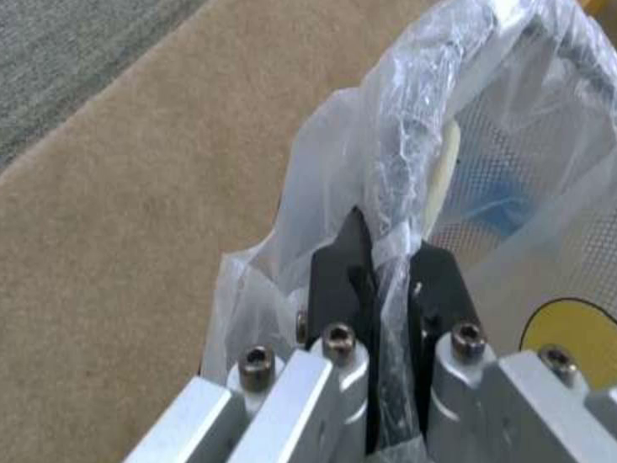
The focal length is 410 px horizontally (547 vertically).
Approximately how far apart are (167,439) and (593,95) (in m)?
0.195

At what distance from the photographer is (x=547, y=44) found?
154mm

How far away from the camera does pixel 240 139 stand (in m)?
0.511

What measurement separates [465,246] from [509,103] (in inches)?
2.89

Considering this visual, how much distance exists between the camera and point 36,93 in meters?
0.445

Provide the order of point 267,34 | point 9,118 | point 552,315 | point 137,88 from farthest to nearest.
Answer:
point 267,34 > point 137,88 > point 9,118 > point 552,315

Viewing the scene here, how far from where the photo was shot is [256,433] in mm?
70

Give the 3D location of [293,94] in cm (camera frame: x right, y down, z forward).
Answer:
(-1.9, -14.1, 56.7)

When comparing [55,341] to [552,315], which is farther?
[55,341]

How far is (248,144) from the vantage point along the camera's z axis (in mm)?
513

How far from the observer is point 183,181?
465 millimetres

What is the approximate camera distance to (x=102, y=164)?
44.1 cm

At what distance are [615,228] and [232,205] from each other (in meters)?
0.372

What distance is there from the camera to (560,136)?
187 mm

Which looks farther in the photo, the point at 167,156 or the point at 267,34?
the point at 267,34

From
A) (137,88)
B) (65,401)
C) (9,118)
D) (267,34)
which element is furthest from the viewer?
(267,34)

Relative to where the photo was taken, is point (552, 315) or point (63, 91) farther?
point (63, 91)

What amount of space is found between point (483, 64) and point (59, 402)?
38.1cm

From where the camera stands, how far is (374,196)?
117 millimetres

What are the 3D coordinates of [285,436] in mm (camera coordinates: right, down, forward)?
(-4, 26, 69)

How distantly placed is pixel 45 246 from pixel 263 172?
0.753 ft

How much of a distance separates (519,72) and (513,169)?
0.161 feet

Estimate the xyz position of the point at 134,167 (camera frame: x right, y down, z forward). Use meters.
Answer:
(-0.186, -0.052, 0.452)
